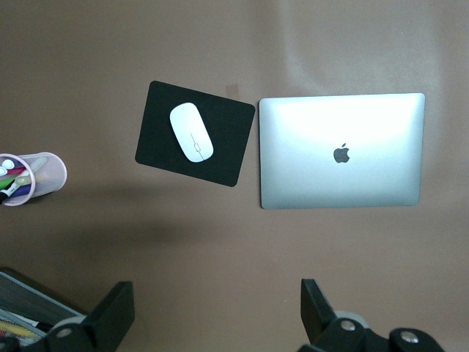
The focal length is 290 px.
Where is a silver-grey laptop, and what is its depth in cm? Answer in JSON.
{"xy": [347, 150], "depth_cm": 53.4}
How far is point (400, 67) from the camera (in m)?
0.513
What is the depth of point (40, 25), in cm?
52.9
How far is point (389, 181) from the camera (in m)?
0.540
